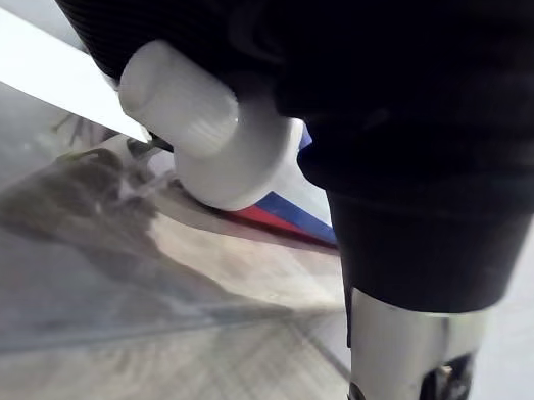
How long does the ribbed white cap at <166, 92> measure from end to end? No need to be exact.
0.03 m
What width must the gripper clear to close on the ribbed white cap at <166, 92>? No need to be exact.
0.02 m
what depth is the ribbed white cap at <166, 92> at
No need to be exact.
0.07 m
